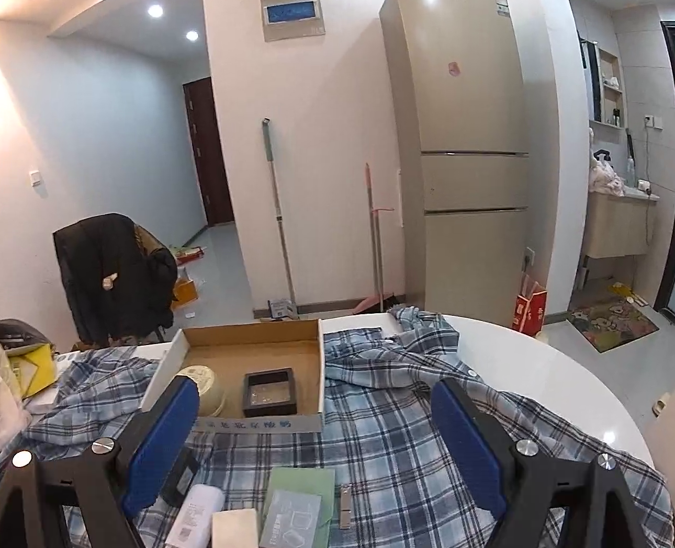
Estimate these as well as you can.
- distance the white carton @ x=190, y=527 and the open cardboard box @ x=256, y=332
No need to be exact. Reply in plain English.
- It comes to 32 centimeters.
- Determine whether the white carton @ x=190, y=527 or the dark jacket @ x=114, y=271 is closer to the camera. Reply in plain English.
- The white carton, by the look of it.
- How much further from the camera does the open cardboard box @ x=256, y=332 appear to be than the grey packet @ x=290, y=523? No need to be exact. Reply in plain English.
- Roughly 28 centimeters farther from the camera.
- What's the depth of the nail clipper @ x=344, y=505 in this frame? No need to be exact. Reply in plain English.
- Roughly 25 centimeters.
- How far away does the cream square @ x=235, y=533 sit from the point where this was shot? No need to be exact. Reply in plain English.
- That's 21 centimeters.
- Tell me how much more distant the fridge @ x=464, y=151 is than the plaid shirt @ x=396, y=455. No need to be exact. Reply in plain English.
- 87 centimeters.
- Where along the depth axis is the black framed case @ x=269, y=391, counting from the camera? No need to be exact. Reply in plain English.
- 41 centimeters.
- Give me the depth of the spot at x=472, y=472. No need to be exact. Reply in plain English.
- Around 7 centimeters.
